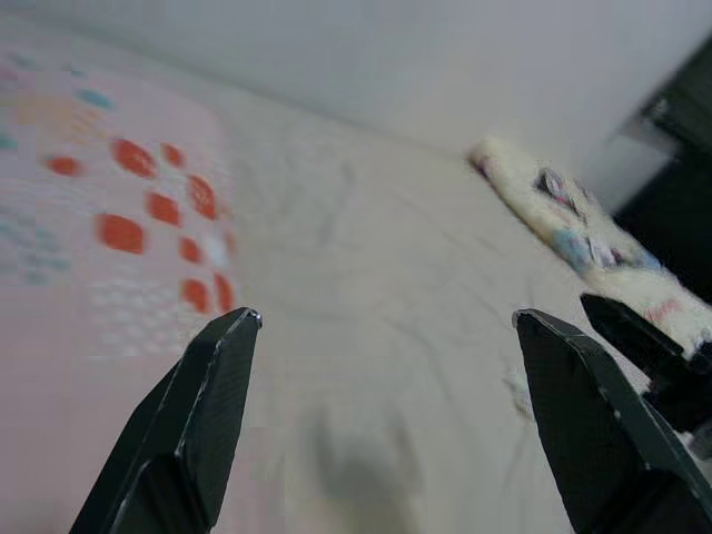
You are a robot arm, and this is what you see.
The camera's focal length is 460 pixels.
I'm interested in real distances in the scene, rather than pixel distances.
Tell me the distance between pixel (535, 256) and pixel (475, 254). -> 244 mm
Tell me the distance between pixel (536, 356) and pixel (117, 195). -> 281 mm
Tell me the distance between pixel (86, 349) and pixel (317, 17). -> 825 mm
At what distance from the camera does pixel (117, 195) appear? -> 291 mm
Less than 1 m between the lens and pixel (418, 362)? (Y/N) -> Y
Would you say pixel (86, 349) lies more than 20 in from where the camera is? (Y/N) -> N
